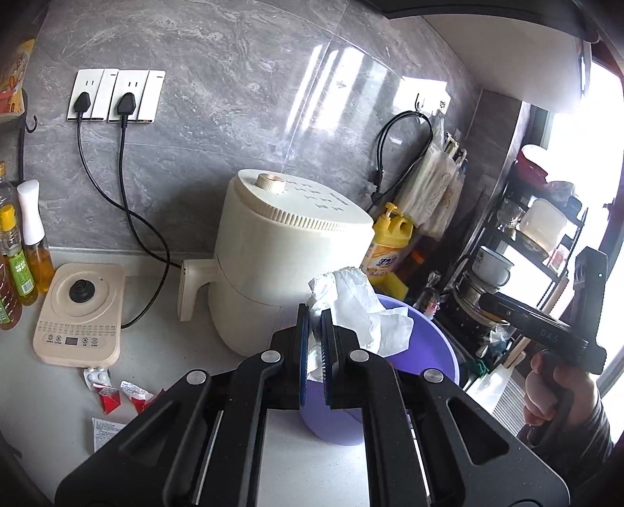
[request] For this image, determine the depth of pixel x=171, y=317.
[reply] About 36.2 cm.
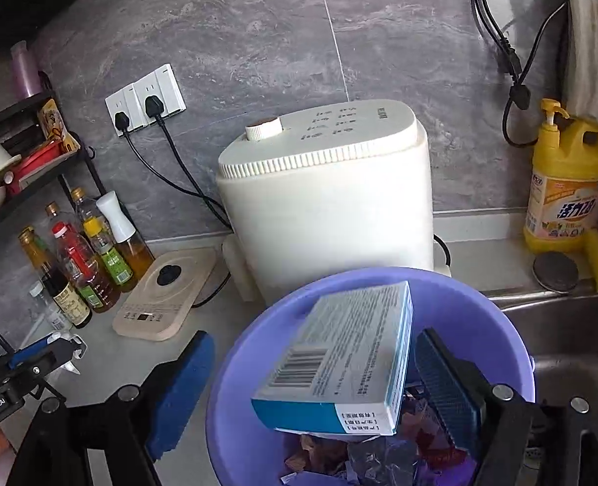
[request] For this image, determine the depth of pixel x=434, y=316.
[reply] About 20.5 cm.
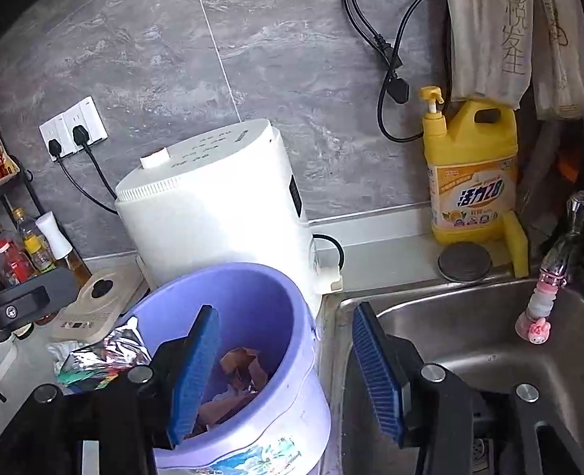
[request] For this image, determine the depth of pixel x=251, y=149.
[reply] About 32.5 cm.
